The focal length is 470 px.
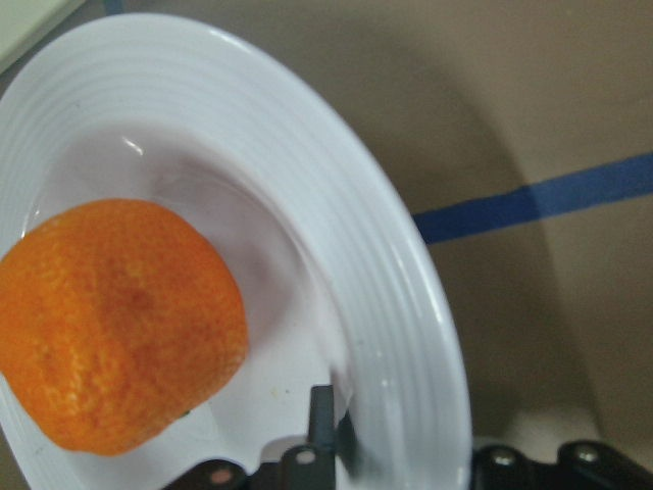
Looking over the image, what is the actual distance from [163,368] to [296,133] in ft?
0.227

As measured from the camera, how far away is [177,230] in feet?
0.465

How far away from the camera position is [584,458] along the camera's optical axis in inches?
4.18

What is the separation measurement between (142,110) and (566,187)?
124 mm

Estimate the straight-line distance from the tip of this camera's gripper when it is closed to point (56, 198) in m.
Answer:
0.139

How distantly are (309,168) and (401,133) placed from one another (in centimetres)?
3.5

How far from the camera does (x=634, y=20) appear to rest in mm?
109

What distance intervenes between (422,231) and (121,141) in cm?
10.2

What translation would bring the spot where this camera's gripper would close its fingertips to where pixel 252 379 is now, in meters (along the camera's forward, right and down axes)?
(0.011, -0.039, -0.009)

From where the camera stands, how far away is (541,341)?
5.12 inches

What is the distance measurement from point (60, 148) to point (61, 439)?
0.331 feet

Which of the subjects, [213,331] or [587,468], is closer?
[587,468]

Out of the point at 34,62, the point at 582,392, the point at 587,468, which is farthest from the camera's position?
the point at 34,62

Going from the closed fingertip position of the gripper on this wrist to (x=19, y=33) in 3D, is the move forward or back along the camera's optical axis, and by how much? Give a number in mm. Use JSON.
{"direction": "forward", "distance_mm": 47}

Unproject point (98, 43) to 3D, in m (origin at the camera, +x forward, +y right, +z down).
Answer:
(0.145, -0.070, -0.062)

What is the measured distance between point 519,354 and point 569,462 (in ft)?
0.106

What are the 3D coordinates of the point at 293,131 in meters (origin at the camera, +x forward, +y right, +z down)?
(0.118, -0.009, -0.028)

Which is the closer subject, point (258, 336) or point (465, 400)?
point (465, 400)

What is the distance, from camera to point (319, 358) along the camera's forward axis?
6.04 inches

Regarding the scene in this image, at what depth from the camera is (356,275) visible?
119mm

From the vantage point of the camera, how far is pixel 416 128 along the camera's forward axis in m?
0.136

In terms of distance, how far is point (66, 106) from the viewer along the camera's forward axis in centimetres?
15.9

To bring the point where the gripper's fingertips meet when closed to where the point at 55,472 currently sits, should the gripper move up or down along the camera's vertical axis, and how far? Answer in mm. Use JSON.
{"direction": "down", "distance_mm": 41}

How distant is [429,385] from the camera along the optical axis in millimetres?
113

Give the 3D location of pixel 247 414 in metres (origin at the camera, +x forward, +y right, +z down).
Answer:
(0.175, -0.030, 0.063)

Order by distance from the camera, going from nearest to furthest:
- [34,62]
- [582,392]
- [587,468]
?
[587,468] → [582,392] → [34,62]

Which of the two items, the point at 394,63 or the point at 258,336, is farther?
the point at 258,336
